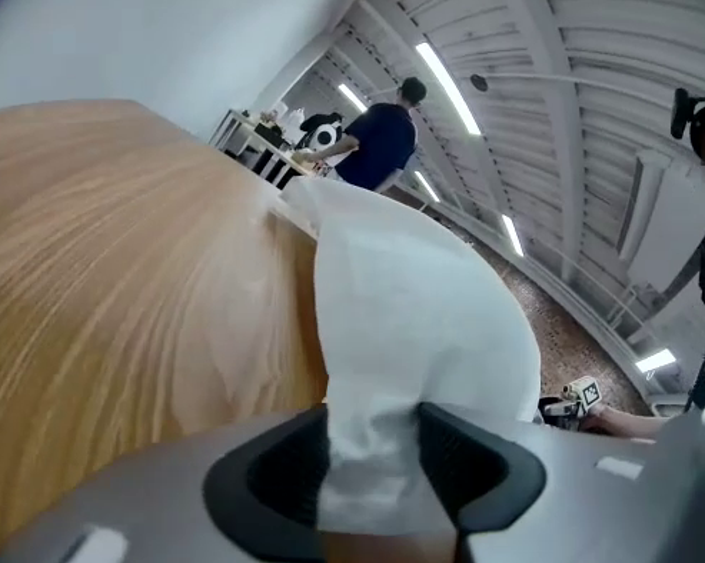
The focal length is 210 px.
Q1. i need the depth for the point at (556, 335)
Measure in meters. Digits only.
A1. 3.144

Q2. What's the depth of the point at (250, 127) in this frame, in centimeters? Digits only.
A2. 144.7

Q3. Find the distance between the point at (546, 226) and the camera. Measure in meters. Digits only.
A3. 3.045

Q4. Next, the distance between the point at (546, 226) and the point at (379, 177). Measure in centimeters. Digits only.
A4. 368.0

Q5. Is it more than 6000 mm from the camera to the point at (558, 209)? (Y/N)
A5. N

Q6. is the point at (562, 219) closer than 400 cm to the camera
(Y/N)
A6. Y

